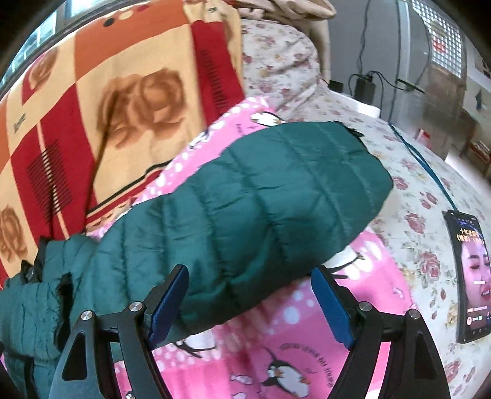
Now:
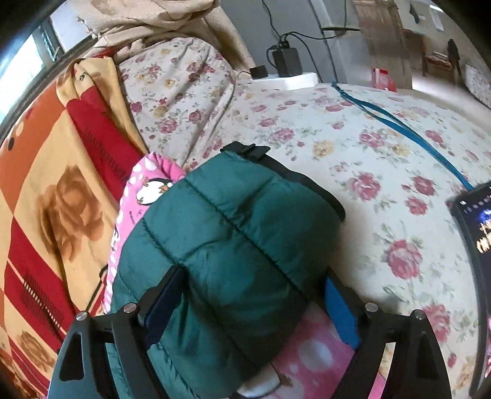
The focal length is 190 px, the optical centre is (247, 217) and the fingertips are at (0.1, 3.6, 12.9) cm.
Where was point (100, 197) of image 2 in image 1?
[192, 105]
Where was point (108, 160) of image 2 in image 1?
[213, 82]
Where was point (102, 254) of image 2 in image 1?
[160, 153]
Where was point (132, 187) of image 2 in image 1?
[244, 109]
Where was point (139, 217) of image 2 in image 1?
[250, 130]
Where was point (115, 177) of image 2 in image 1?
[211, 99]
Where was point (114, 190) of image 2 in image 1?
[207, 107]
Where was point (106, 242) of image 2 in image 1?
[173, 144]
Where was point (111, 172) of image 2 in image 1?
[209, 93]
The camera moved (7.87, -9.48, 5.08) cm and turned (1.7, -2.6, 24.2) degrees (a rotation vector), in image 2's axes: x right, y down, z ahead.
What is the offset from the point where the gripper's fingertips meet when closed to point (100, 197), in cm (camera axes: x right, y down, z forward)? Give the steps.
In image 1: (192, 105)
Lens distortion: too large to triangulate
Depth ≈ 22.4 cm
Right of the camera ≈ -22.3 cm
Down from the camera ≈ -3.0 cm
From the fingertips = (right, down, depth) - fingertips = (-22.3, -3.0, 22.4) - (0.1, 3.6, 12.9) = (-22.4, -6.6, 9.5) cm
Between the fingers? no
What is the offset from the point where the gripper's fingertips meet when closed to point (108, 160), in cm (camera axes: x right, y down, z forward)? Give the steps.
In image 1: (213, 82)
Lens distortion: too large to triangulate
Depth ≈ 22.4 cm
Right of the camera ≈ -21.3 cm
Down from the camera ≈ -8.8 cm
From the fingertips = (right, down, depth) - fingertips = (-21.3, -8.8, 22.4) - (0.1, 3.6, 12.9) = (-21.4, -12.4, 9.5) cm
Between the fingers? no
